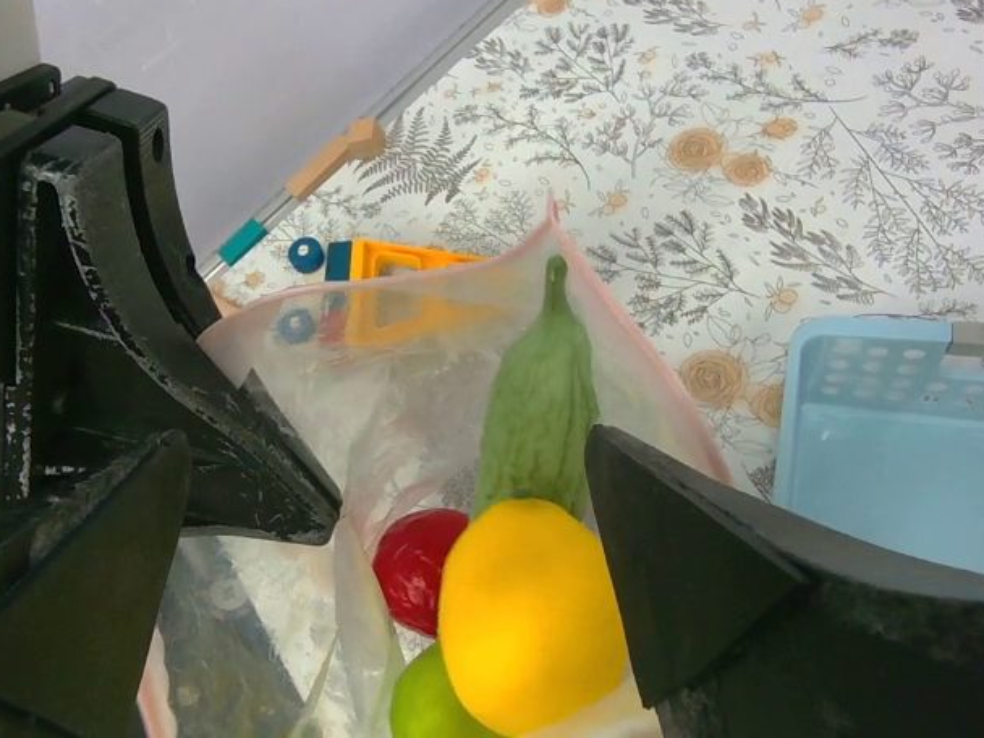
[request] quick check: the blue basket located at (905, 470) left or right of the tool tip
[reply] right
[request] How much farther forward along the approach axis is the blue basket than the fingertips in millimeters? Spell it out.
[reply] one hundred twelve millimetres
